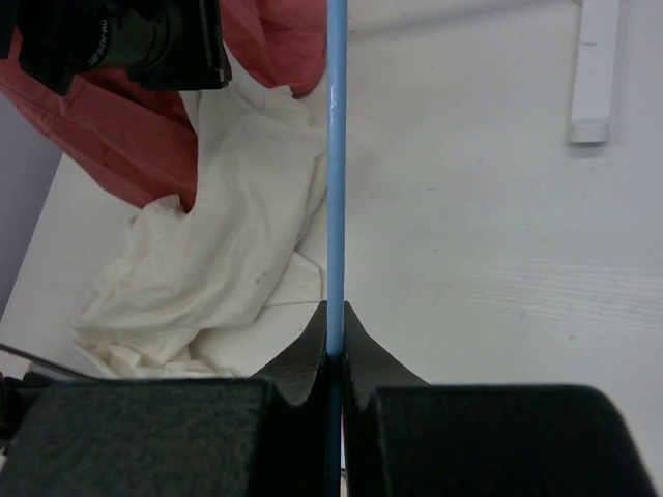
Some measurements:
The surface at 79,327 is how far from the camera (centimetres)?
42.8
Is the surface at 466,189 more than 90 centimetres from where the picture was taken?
No.
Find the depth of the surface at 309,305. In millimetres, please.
431
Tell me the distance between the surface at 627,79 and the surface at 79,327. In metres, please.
0.585
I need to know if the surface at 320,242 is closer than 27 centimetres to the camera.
No.
